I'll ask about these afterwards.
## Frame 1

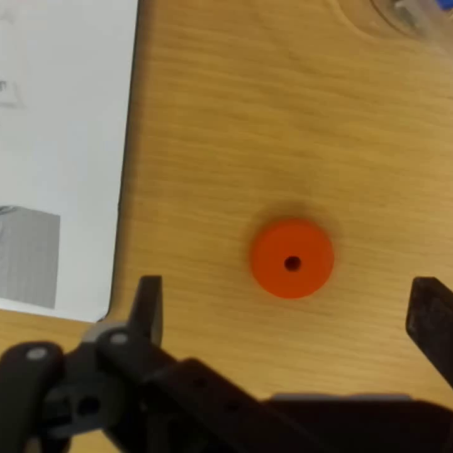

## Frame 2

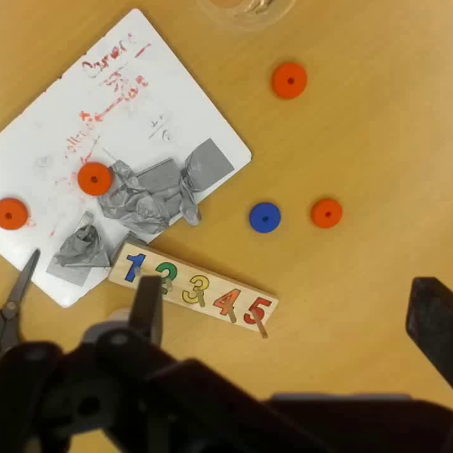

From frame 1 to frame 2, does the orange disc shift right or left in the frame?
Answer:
left
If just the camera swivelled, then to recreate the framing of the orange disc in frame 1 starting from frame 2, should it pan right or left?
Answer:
left
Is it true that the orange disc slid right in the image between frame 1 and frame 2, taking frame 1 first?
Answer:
no
